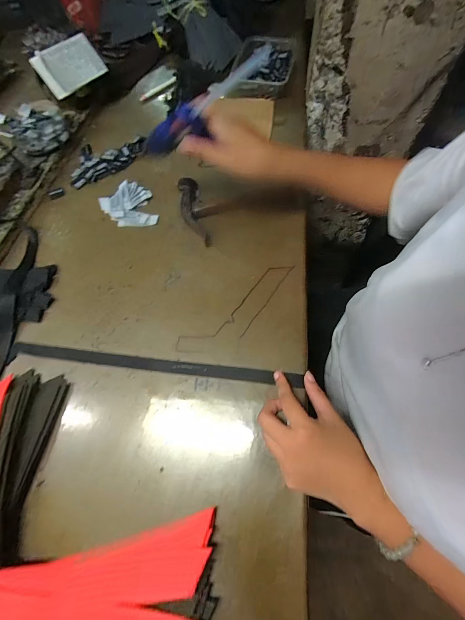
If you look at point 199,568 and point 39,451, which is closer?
point 199,568

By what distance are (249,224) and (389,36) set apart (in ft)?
1.069

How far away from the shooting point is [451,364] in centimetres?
19.3

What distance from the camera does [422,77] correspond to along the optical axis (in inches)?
15.38

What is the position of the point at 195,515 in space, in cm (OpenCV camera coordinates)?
(-3.4, 20.2, 30.6)

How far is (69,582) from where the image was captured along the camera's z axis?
288mm

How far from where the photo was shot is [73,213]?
49.0 cm

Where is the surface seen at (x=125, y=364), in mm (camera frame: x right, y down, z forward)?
(-133, 66, 383)

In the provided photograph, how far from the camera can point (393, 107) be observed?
1.443ft

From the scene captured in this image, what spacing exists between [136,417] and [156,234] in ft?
0.882

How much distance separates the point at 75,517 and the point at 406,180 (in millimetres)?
527

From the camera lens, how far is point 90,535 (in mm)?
313

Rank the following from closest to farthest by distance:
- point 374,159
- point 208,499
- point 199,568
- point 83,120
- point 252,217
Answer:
point 199,568 < point 208,499 < point 374,159 < point 252,217 < point 83,120

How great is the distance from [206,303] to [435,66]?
0.491 metres

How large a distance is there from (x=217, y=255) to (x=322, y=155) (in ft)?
0.657

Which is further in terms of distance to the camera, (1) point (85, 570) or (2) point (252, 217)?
(2) point (252, 217)

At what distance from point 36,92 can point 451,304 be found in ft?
2.828

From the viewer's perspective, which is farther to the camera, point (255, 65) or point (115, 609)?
point (255, 65)

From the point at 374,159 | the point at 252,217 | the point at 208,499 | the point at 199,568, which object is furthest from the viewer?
the point at 252,217

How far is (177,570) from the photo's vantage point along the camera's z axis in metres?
0.283

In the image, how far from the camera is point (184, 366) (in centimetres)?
37.3

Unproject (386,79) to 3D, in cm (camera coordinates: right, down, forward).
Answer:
(24.3, -36.4, 40.5)

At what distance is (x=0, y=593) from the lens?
277 millimetres
